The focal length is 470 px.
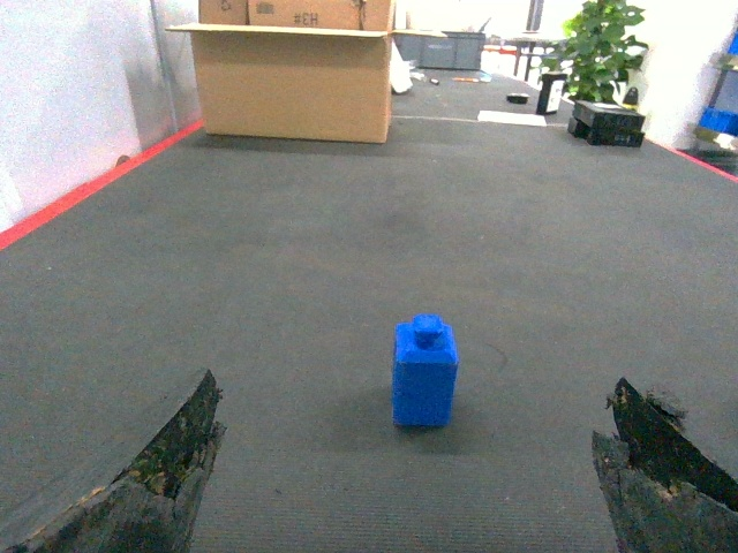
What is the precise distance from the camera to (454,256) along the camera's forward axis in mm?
645

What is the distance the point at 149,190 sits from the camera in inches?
32.68

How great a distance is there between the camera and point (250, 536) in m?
0.299

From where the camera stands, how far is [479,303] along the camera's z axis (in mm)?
539

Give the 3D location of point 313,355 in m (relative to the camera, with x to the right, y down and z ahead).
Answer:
(-0.064, 0.065, 0.449)

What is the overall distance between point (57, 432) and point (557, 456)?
15.23 inches

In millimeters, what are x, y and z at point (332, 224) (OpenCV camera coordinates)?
(-73, -99, 723)

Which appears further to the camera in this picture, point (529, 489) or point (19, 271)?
point (19, 271)

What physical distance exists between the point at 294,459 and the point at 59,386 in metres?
0.225

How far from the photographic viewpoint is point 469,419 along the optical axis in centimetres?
38.4

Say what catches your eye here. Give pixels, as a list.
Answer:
- box [294,81]

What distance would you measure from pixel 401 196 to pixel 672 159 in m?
0.766

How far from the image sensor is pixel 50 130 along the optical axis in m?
0.765

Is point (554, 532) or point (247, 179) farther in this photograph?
point (247, 179)

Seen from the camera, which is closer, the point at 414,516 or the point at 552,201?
the point at 414,516

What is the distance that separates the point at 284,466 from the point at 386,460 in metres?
0.076

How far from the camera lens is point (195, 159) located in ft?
3.254

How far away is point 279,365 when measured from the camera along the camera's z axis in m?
0.434
